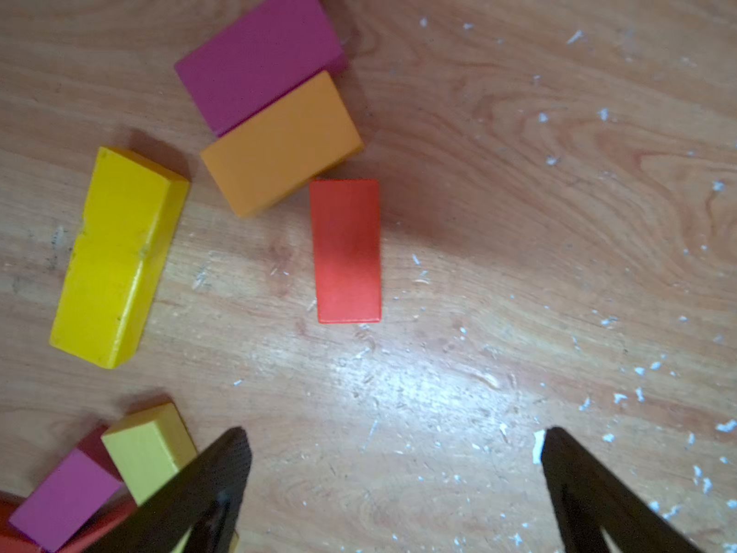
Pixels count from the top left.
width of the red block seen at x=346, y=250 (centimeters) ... 2.9
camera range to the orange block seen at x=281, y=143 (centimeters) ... 12.4
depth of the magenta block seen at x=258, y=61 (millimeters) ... 118
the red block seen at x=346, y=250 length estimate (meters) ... 0.058
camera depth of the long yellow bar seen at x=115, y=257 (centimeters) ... 13.3
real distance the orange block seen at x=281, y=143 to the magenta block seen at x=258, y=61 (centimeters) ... 2.8
